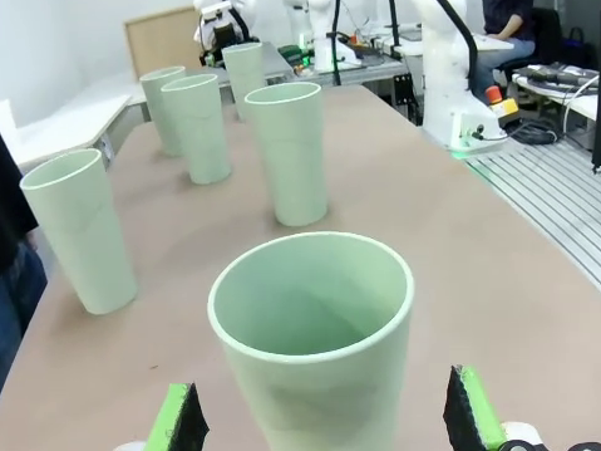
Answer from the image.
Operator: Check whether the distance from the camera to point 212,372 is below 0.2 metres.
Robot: no
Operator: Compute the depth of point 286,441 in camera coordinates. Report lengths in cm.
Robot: about 19.1 centimetres
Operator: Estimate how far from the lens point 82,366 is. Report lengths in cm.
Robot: about 39.0 centimetres
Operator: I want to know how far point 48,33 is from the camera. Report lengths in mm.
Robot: about 2521 millimetres
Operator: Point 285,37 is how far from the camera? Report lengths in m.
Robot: about 3.118 metres
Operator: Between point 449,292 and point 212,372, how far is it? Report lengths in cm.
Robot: about 23.2 centimetres
